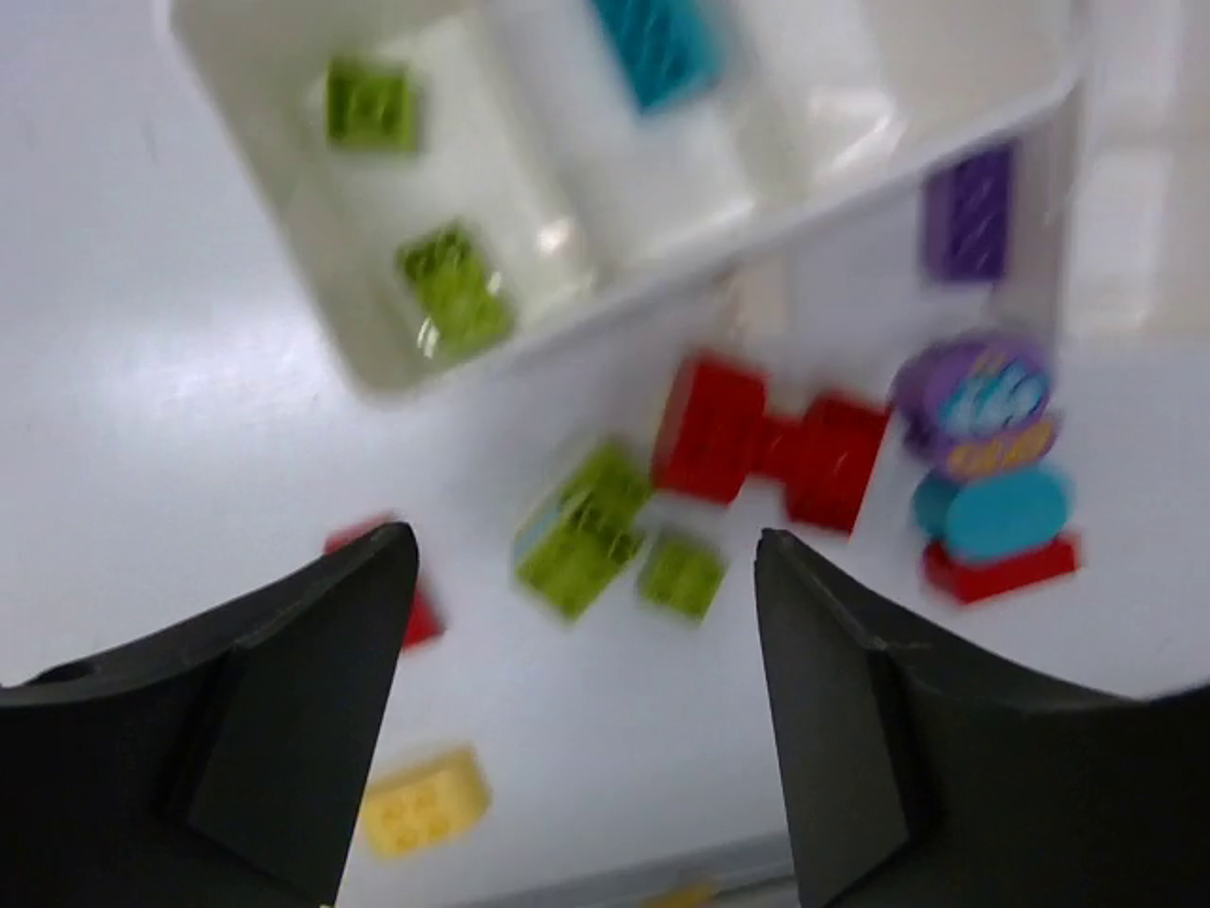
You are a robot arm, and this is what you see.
The 3D distance between the lime brick at (x=683, y=576) and the purple lego at (x=968, y=197) comes to 21 centimeters.
To fit around the yellow brick at (x=426, y=804), the fingers should spread 4 centimeters.
The longest measurement of the yellow brick at (x=426, y=804) is around 6 centimeters.
The depth of the yellow brick at (x=426, y=804) is 34 centimeters.
The span of the lime brick at (x=683, y=576) from edge to edge is 3 centimeters.
